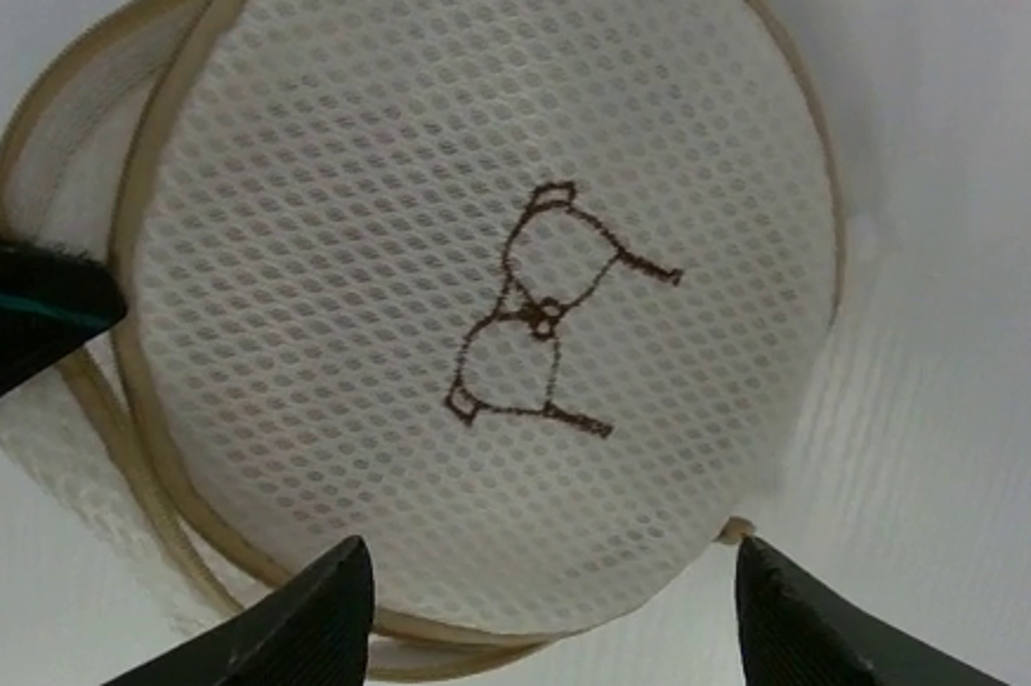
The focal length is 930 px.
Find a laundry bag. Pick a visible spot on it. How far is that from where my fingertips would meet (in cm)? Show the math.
Where the fingertips would meet: at (549, 560), depth ≈ 14.9 cm
Laundry bag: at (449, 175), depth ≈ 18.5 cm
Ahead = object depth - fingertip depth = 18.5 - 14.9 = 3.6 cm
Right of the fingertips ≈ -2.1 cm
Down from the fingertips ≈ -7.2 cm
Total distance = √(ahead² + right² + down²) = √(3.6² + (-2.1)² + (-7.2)²) = 8.3 cm
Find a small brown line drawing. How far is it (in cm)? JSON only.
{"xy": [562, 251], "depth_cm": 19.5}
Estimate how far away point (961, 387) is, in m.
0.255
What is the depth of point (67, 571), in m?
0.308
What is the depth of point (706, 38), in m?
0.191
